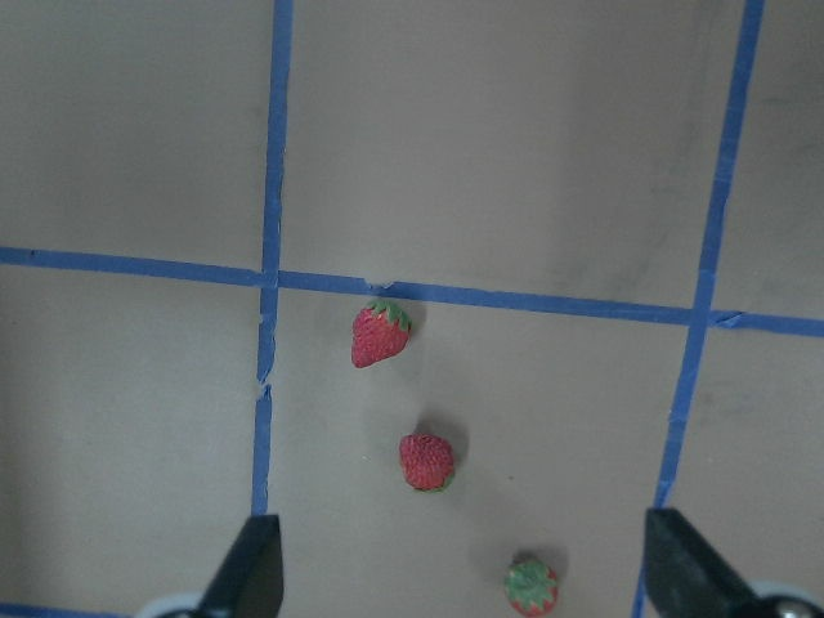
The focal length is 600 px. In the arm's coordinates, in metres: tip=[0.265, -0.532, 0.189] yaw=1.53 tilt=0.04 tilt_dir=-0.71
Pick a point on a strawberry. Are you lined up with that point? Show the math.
Strawberry: at (381, 327)
Going straight down, the gripper lands at: (446, 365)
Gap right in the picture ≈ -0.034 m
Gap up in the picture ≈ 0.028 m
Picture right, in the arm's axes = (cos(yaw), sin(yaw)) = (cos(1.53), sin(1.53)) = (0.041, 0.999)
Picture up, in the arm's axes = (-sin(yaw), cos(yaw)) = (-0.999, 0.041)
Move = gap right × picture right + gap up × picture up = -0.034 × (0.041, 0.999) + 0.028 × (-0.999, 0.041) = (-0.029, -0.033) m
New position = tip + move = (0.265, -0.532) + (-0.029, -0.033) = (0.236, -0.565) m
Distance to move = √((-0.029)² + (-0.033)²) = 0.044 m
Lined up (within 0.02 m)? 0.044 ≥ 0.02, so no
